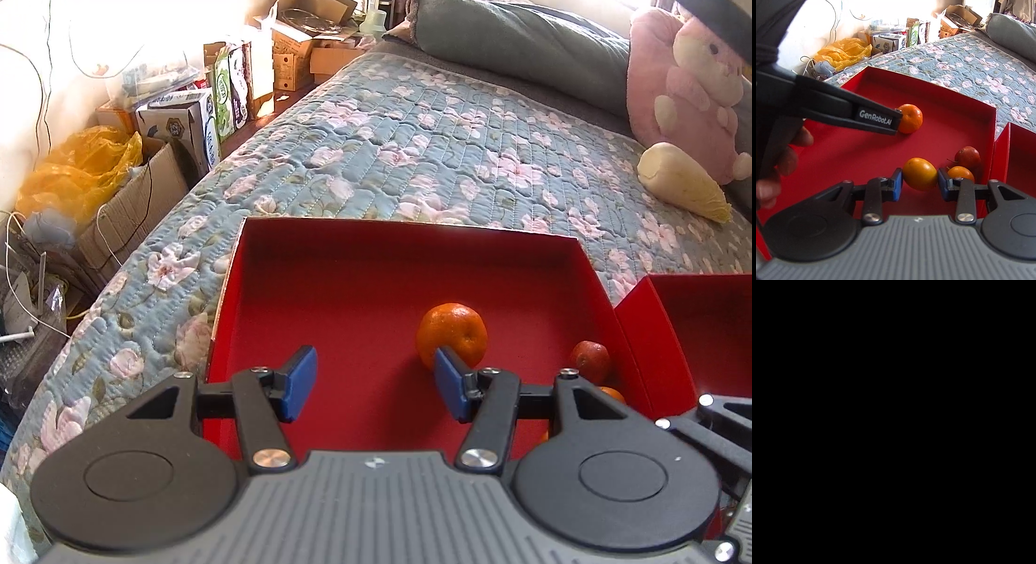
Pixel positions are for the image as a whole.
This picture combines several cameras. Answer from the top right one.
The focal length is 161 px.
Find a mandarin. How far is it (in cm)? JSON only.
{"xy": [911, 117], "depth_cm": 20.3}
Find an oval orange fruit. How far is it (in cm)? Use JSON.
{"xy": [920, 175], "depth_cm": 12.5}
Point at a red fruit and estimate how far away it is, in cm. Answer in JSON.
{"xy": [967, 156], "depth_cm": 18.1}
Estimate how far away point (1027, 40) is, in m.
0.447
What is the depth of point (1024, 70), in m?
0.423
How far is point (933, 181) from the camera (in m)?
0.128
